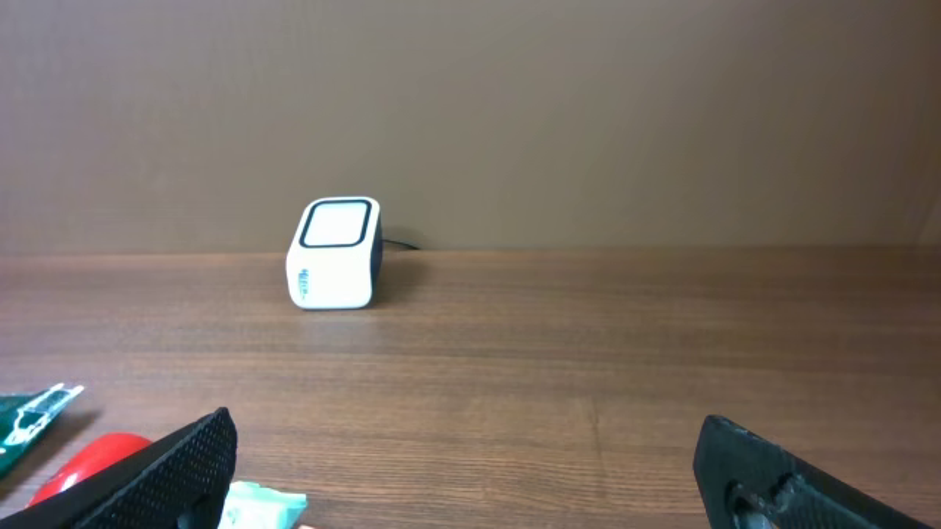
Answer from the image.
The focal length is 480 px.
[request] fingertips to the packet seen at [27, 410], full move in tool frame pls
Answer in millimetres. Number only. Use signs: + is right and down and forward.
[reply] -326, 174, 199
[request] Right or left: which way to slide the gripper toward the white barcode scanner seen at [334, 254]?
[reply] left
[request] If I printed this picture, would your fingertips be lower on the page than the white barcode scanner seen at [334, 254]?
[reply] yes
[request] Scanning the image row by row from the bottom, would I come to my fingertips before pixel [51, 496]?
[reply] no
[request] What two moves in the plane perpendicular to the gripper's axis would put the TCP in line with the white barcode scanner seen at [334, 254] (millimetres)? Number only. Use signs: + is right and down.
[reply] -139, 126
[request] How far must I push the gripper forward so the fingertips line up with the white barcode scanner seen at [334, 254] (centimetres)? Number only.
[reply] 37.9
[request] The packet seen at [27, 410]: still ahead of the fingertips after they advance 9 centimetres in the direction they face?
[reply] yes
